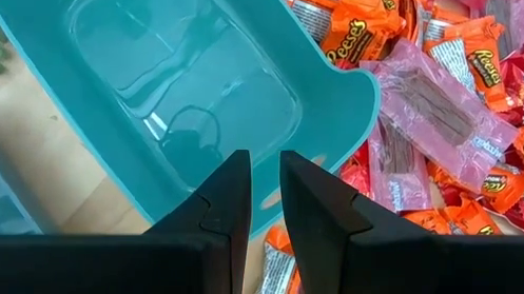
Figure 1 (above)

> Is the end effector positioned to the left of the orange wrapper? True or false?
true
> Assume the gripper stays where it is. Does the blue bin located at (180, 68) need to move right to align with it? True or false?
true
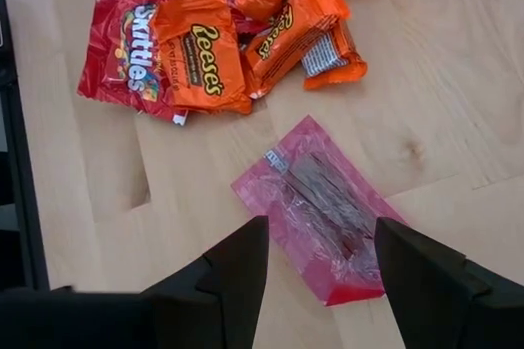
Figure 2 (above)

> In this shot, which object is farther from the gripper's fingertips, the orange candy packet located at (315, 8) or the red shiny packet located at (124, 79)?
the red shiny packet
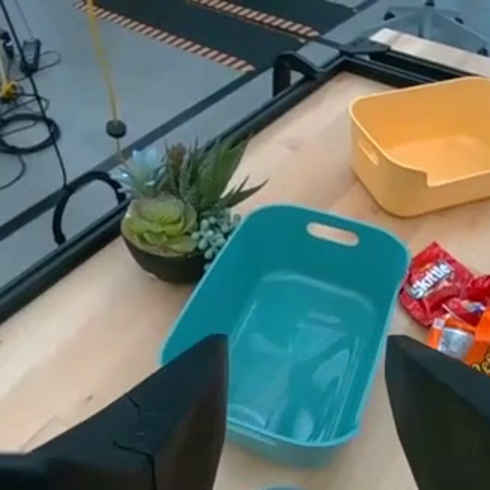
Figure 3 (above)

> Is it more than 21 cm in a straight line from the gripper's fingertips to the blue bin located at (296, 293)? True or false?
true
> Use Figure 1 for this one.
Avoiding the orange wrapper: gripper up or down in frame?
down
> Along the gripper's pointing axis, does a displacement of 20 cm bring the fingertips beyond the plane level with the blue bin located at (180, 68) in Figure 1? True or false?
true
